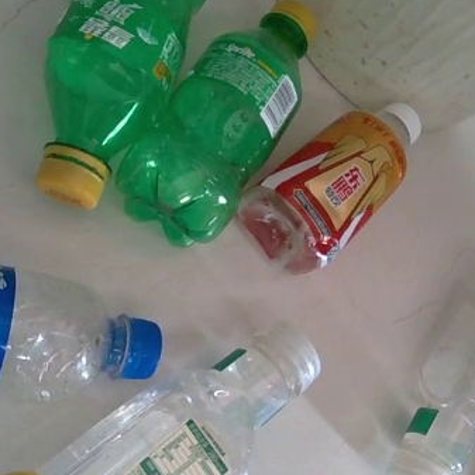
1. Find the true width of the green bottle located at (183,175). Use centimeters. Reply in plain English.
The real width of the green bottle located at (183,175) is roughly 5.8 centimeters.
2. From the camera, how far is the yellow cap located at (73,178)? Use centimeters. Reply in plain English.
The depth at the yellow cap located at (73,178) is 25.5 centimeters.
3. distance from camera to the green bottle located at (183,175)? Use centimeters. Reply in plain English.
The distance from the camera to the green bottle located at (183,175) comes out to 26.5 centimeters.
